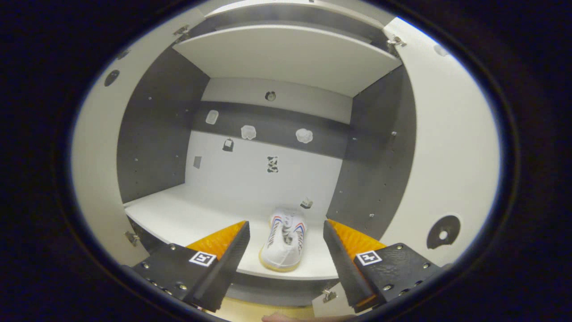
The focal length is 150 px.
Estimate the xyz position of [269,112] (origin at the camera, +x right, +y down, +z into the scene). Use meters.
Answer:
(-0.052, -0.178, 0.401)

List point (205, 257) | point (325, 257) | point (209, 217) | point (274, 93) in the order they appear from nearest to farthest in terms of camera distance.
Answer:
point (205, 257) < point (325, 257) < point (209, 217) < point (274, 93)

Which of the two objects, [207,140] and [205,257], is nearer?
[205,257]

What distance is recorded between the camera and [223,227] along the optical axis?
26.0 centimetres

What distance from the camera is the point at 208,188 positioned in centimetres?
43.7

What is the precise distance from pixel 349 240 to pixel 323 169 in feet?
1.10

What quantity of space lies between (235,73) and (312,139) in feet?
1.14

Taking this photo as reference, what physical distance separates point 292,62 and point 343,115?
0.24 metres

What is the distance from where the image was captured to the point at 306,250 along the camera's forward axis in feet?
0.78

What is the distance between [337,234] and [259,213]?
31.5 centimetres

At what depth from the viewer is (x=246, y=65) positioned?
0.999 ft

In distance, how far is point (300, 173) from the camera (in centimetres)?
42.4

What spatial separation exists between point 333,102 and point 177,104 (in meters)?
0.47

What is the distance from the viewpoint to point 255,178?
0.43 m

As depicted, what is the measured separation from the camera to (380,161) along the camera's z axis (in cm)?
21.7

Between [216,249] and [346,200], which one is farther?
[346,200]

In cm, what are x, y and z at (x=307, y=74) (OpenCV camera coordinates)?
(5.9, -28.3, 32.5)

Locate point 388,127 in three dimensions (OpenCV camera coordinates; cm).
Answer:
(18.2, -7.4, 20.1)

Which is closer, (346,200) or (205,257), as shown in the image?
(205,257)

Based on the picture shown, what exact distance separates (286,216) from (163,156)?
0.38 metres

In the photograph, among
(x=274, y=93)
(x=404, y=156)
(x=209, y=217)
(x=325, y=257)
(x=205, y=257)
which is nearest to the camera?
(x=205, y=257)

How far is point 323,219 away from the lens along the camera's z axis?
408 millimetres

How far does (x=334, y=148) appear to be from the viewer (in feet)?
1.35
